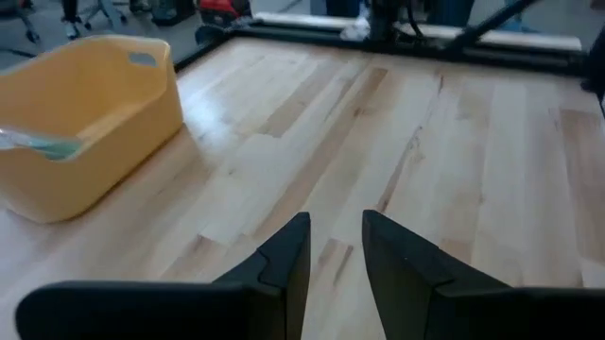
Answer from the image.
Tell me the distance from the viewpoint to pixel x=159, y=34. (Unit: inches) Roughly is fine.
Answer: approximately 121 in
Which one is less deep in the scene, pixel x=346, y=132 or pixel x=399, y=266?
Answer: pixel x=399, y=266
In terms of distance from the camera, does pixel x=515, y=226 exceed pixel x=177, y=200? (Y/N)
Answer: N
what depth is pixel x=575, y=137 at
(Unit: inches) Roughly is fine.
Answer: approximately 16 in
